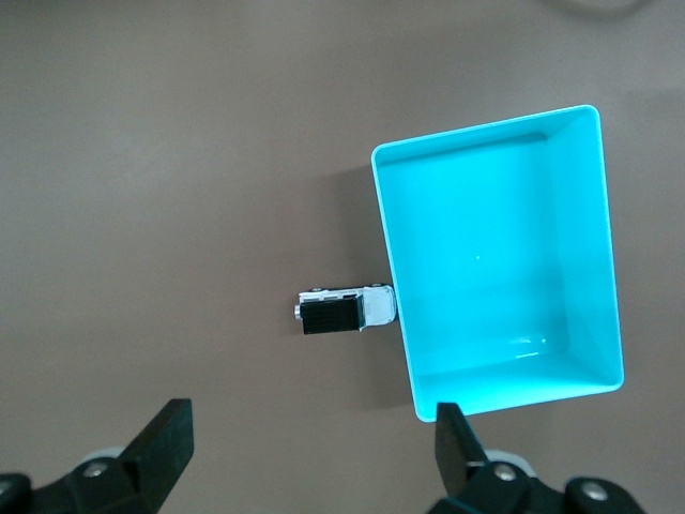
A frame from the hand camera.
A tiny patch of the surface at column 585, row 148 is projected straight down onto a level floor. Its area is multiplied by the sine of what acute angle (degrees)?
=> 4
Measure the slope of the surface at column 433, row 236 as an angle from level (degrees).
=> 1
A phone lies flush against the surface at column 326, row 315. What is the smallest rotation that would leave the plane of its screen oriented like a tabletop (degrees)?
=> 1
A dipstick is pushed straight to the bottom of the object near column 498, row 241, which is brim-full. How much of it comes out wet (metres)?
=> 0.095
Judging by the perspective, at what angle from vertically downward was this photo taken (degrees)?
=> 8
